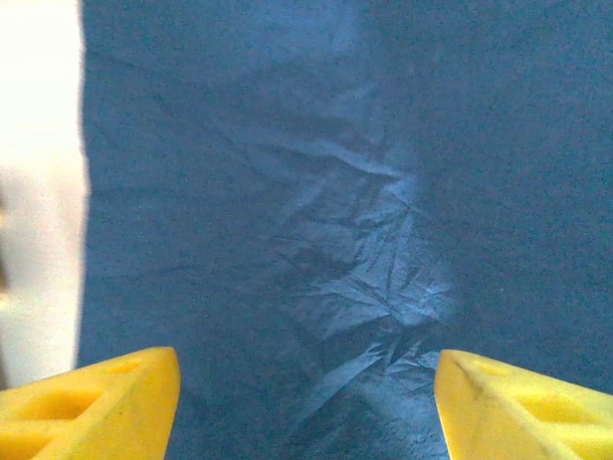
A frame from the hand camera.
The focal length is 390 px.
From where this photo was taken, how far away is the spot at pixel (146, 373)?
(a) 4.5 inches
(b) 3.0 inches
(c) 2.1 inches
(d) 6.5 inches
(b)

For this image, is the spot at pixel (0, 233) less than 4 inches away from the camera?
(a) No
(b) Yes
(a)

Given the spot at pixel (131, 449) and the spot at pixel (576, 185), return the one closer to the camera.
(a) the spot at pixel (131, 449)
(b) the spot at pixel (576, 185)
(a)

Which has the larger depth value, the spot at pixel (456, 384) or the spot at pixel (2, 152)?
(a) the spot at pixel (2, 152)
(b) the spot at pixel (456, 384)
(a)

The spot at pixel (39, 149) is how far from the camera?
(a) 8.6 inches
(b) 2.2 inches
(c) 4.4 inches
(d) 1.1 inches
(a)

